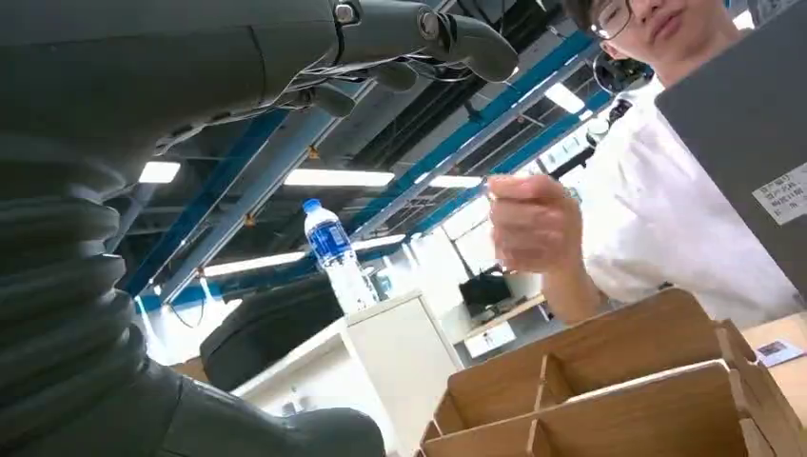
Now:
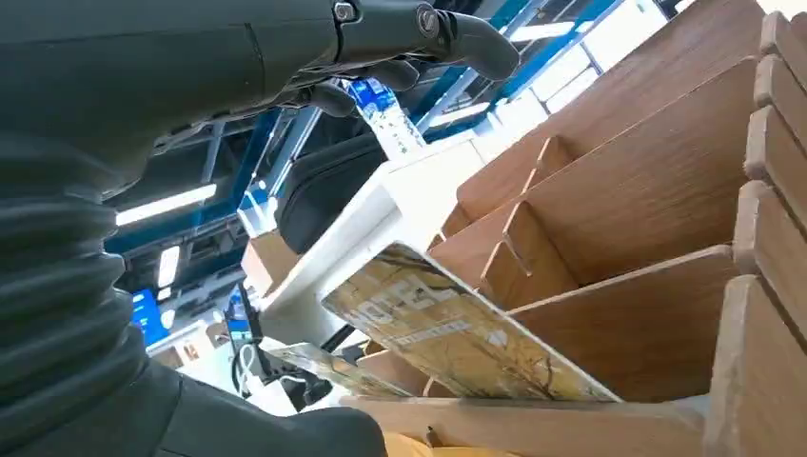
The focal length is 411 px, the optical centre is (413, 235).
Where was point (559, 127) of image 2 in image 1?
[553, 347]
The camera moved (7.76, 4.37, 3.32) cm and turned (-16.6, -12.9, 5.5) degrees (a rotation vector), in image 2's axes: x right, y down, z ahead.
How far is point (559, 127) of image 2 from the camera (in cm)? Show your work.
In image 1: (553, 347)
Lens distortion: small
Corrected for the turn = (553, 347) rotated by (16.6, 12.9, -5.5) degrees = (666, 211)
Shift in x = 666 - 559 = 107 px
Pixels from centre = 666 - 413 = 253 px
Depth = (focal length * move right - pixels from centre * move ahead) / shift = (411 * 7.76 - 253 * 3.32) / 107 = (3189.36 - 839.96) / 107 = 2349.4 / 107 = 22.0 cm
